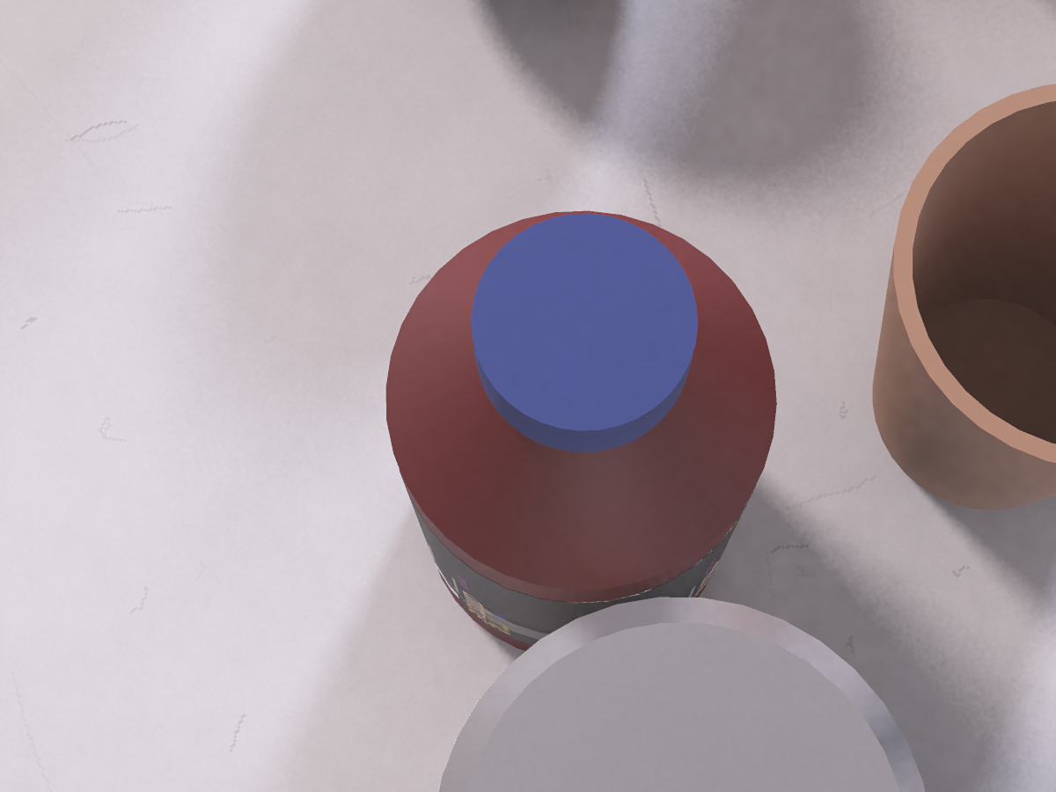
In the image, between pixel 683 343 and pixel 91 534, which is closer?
pixel 683 343

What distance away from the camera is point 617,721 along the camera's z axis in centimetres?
25.6

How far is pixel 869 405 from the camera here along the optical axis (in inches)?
15.39

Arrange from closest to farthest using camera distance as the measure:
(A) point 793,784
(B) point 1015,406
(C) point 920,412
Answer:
(A) point 793,784
(C) point 920,412
(B) point 1015,406

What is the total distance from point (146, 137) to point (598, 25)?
3.86 inches

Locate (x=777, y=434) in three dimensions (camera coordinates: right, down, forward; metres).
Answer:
(0.050, 0.008, 0.390)

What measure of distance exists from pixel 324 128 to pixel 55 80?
0.06 meters

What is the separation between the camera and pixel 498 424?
0.894ft

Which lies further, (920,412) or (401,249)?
(401,249)

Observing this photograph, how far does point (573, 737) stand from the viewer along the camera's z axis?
255mm

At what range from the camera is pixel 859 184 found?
40.2 centimetres

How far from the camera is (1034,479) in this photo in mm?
325

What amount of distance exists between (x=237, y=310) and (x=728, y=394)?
146 millimetres

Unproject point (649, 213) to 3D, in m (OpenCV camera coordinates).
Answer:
(0.025, -0.038, 0.401)

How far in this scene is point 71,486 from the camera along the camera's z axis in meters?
0.39

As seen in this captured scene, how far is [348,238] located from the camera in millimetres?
401

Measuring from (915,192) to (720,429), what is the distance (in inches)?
2.37

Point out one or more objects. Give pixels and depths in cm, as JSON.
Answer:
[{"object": "bottle", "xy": [578, 419], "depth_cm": 25.4}]
